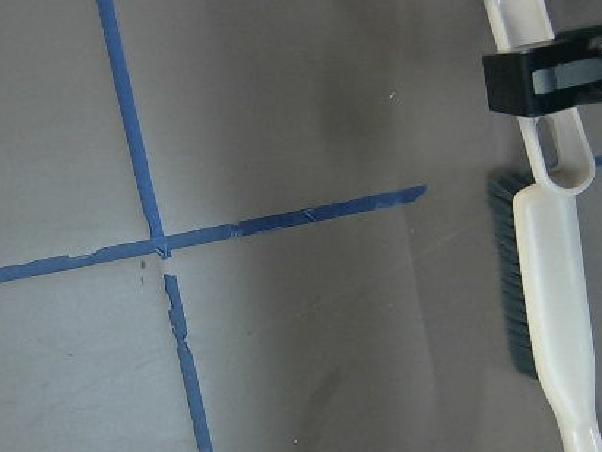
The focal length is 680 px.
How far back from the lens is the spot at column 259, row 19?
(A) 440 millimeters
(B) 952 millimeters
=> (A) 440 millimeters
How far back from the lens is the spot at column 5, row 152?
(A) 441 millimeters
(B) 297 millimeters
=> (A) 441 millimeters
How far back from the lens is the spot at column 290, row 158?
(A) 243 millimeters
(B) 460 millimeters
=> (B) 460 millimeters
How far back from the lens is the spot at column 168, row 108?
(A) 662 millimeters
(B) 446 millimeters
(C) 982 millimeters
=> (B) 446 millimeters
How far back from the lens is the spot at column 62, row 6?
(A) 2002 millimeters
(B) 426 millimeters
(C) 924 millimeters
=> (B) 426 millimeters
